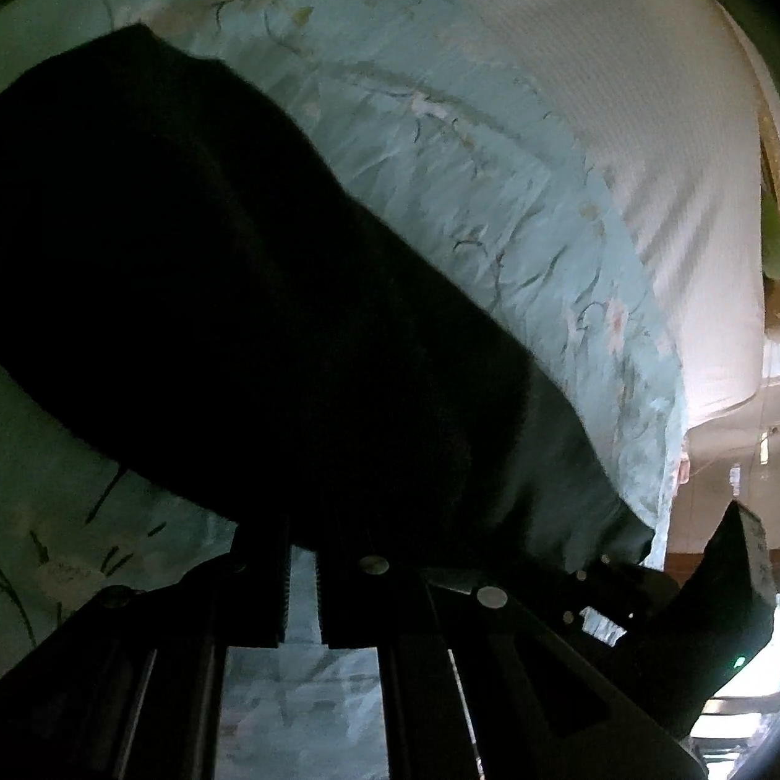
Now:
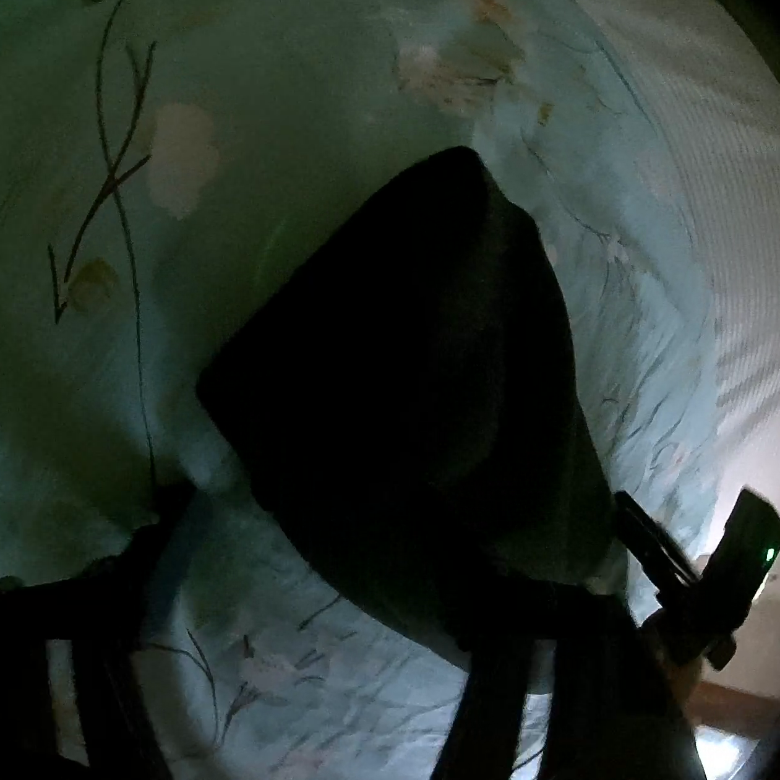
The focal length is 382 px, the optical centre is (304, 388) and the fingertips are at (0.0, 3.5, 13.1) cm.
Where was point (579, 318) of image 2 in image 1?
[375, 160]
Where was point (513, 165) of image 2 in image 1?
[251, 55]
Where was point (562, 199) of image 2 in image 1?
[328, 71]
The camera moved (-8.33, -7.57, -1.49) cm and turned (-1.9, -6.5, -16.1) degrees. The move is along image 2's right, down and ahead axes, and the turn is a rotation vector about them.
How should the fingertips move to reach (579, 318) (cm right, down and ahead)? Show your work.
Match in image 1: (375, 160)
Lens distortion: too large to triangulate
Depth ≈ 19.4 cm
Right of the camera ≈ 17.6 cm
Down from the camera ≈ -4.5 cm
Offset = (right, down, depth) - fingertips = (17.6, -4.5, 19.4) - (0.0, 3.5, 13.1) = (17.6, -8.0, 6.3) cm
Between the fingers? no
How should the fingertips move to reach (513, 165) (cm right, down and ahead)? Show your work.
Match in image 1: (251, 55)
Lens distortion: too large to triangulate
Depth ≈ 15.3 cm
Right of the camera ≈ 10.9 cm
Down from the camera ≈ -11.7 cm
Offset = (right, down, depth) - fingertips = (10.9, -11.7, 15.3) - (0.0, 3.5, 13.1) = (10.9, -15.2, 2.2) cm
Between the fingers? no
